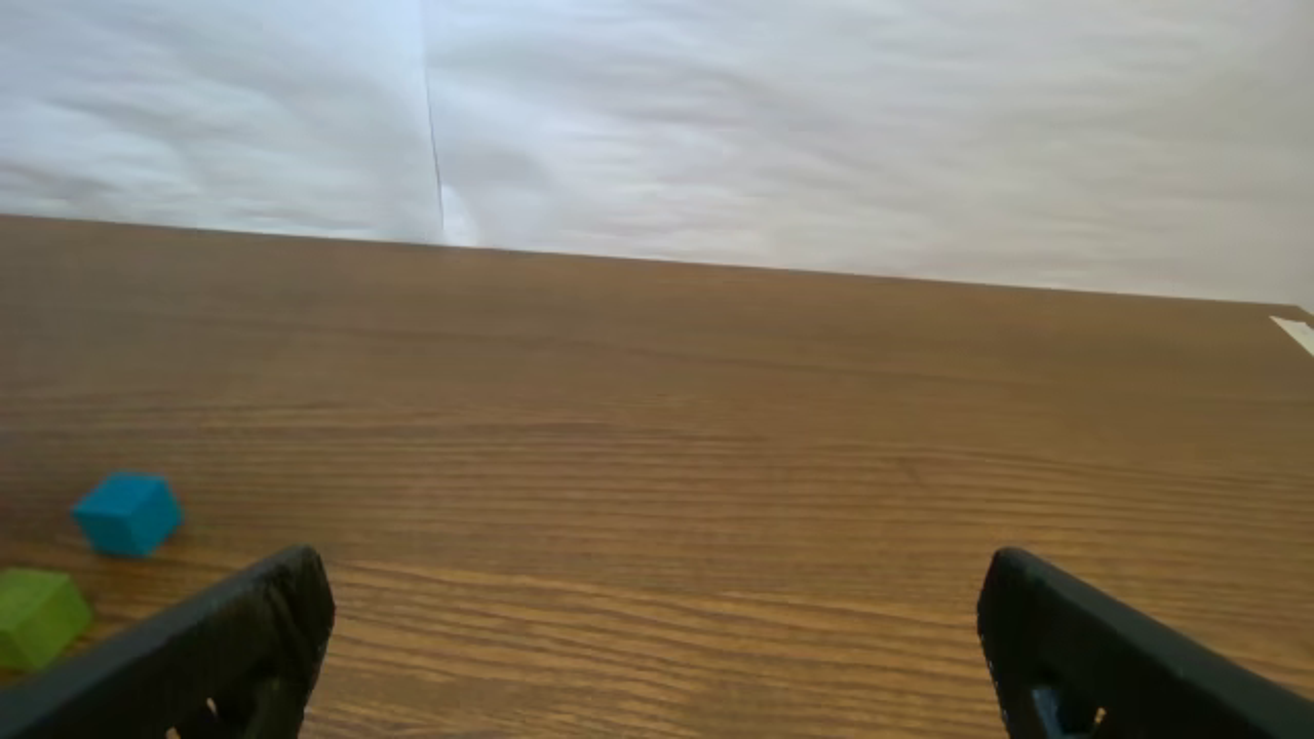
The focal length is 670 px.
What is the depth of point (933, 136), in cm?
55.7
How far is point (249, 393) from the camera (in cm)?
42.8
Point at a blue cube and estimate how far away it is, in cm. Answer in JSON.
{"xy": [126, 512], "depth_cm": 30.3}
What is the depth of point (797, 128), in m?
0.561
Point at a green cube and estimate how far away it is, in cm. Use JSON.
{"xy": [37, 612], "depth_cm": 25.5}
